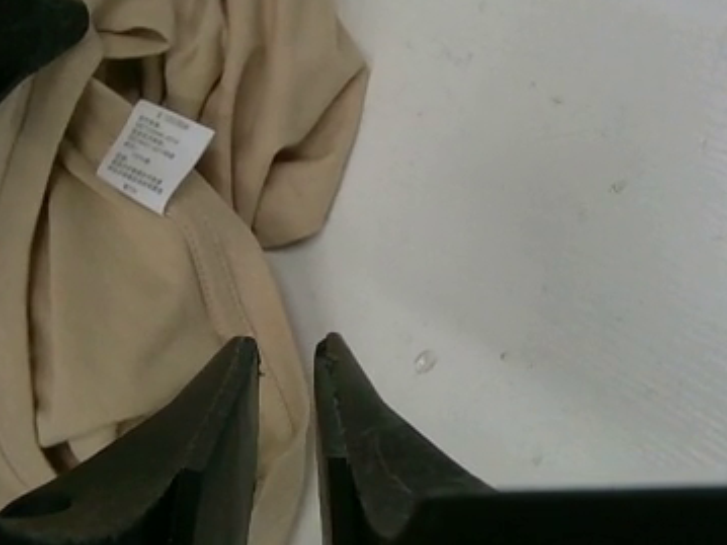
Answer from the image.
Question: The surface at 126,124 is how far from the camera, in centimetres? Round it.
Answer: It's roughly 25 cm from the lens.

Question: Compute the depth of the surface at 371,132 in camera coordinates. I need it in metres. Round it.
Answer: It's 0.29 m away.

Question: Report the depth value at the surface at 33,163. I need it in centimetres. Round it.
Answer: The depth is 23 cm.

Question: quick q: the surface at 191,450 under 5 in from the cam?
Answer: Yes.

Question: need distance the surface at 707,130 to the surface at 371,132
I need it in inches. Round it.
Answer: The distance is about 4 in.

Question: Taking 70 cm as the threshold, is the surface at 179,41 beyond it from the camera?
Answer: No.

